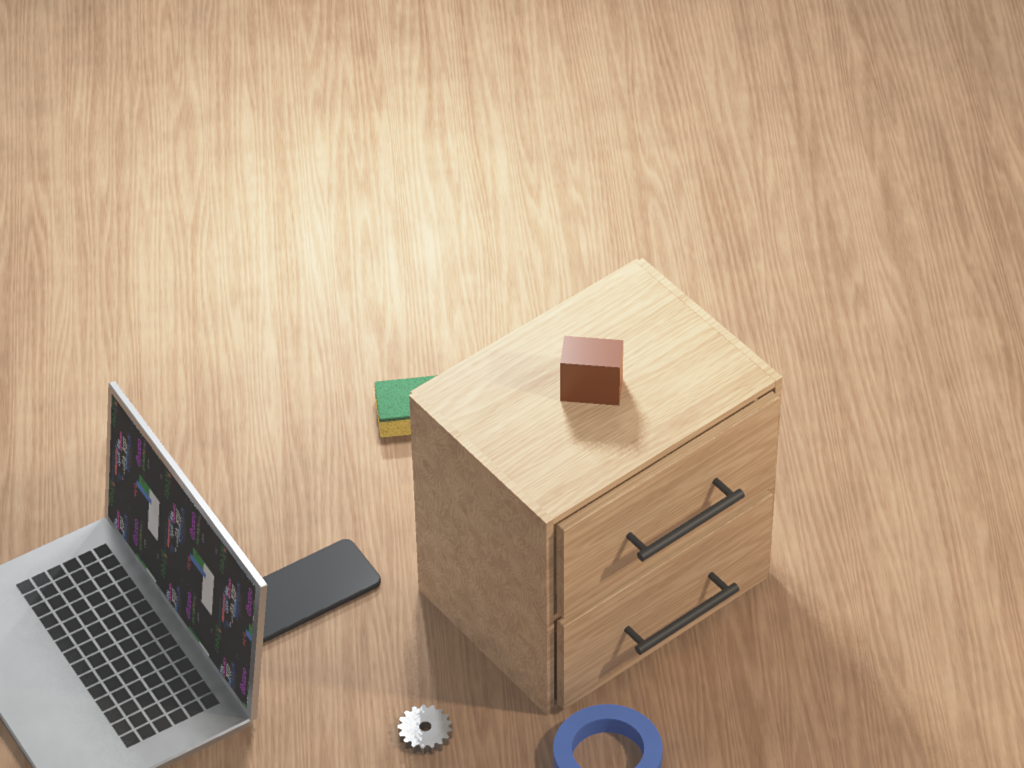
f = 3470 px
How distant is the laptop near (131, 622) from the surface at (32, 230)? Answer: 0.64 m.
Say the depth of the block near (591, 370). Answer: 3.53 m.
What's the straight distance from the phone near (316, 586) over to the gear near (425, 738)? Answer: 0.25 m.
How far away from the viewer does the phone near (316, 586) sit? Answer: 3.80 m.
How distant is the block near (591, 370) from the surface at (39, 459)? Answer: 0.75 m.
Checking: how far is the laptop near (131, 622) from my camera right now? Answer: 3.76 m.
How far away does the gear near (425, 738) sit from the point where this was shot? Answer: 3.65 m.
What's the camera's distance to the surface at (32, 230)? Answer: 4.20 m.
